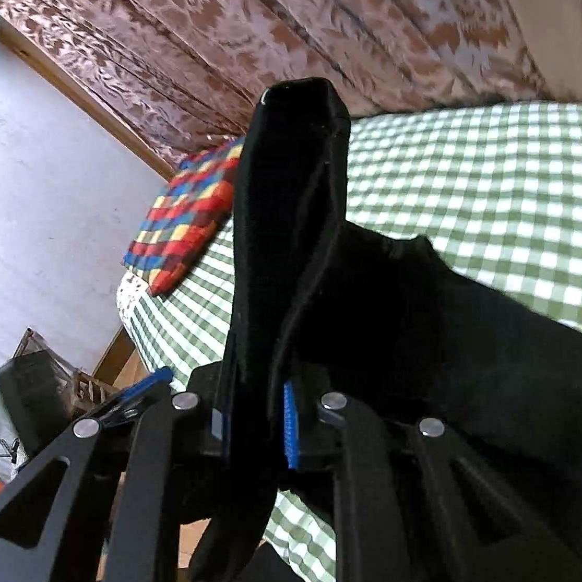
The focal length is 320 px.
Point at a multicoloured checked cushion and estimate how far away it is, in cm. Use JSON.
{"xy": [183, 219], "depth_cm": 68.8}
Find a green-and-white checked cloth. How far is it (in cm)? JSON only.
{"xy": [514, 193], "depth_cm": 24.1}
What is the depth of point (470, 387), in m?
0.18
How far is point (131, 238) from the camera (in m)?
1.88
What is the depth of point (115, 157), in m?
1.72
